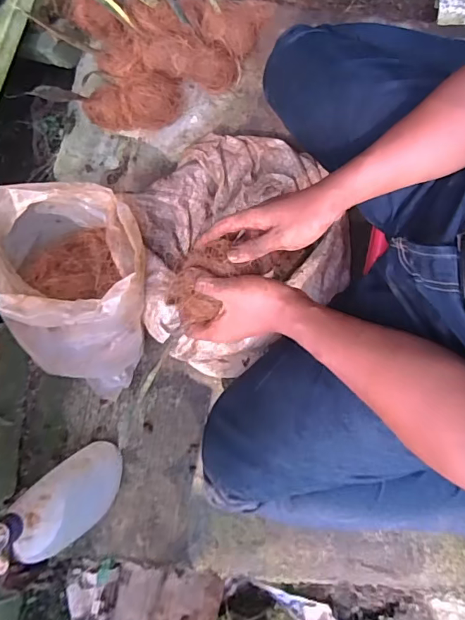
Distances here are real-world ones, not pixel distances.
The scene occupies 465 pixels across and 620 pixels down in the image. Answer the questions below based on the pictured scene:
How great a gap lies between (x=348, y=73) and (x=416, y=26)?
41.7 cm

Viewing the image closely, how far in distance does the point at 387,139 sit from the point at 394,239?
0.388 feet

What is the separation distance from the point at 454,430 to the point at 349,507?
0.785 feet

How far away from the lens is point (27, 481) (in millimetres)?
898

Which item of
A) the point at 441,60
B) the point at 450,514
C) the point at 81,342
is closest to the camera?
the point at 441,60

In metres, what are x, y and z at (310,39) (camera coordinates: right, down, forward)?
(0.107, -0.399, 0.557)

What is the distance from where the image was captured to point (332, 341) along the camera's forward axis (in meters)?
0.45

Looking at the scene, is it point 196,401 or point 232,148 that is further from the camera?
point 196,401

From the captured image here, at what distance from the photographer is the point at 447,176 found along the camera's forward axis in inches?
16.21

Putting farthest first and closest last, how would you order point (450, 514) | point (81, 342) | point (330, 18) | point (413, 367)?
point (330, 18) → point (81, 342) → point (450, 514) → point (413, 367)

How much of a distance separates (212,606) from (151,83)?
840mm

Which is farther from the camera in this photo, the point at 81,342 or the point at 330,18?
the point at 330,18

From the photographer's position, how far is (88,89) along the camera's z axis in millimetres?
809

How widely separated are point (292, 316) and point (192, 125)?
1.705ft

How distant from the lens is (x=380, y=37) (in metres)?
0.51

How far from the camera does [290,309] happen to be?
48.2 centimetres

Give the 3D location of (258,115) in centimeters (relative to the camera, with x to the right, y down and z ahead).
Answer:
(4.5, -37.9, 79.2)

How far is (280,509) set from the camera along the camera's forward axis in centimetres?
62.5

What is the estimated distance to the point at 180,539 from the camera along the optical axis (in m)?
0.85

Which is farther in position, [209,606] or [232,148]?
[209,606]

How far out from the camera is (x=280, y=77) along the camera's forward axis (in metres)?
0.58

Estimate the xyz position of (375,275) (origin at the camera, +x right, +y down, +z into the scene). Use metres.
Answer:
(0.174, -0.046, 0.522)

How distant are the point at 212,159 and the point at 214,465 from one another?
1.428 ft
